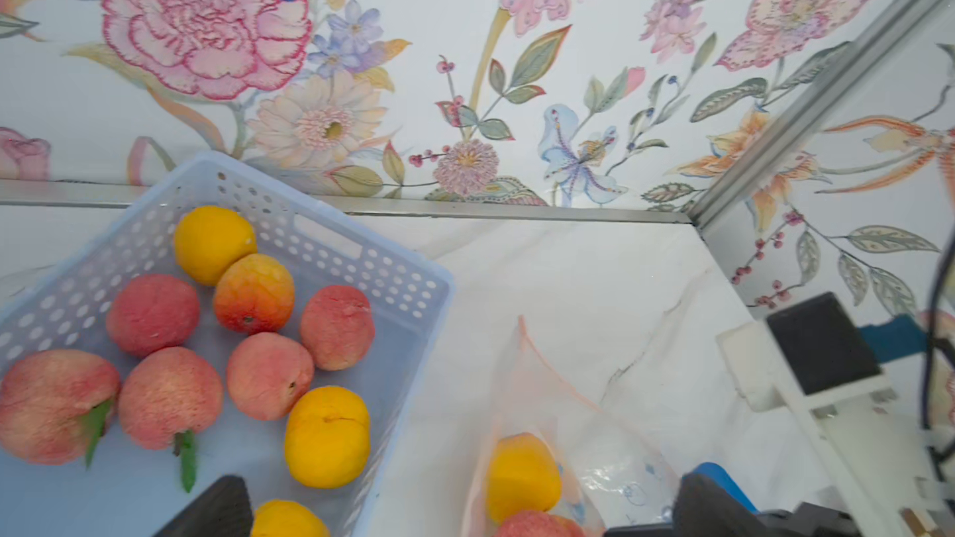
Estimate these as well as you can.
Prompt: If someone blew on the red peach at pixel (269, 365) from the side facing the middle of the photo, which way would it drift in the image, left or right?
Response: left

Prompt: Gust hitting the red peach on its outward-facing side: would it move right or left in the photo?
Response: right

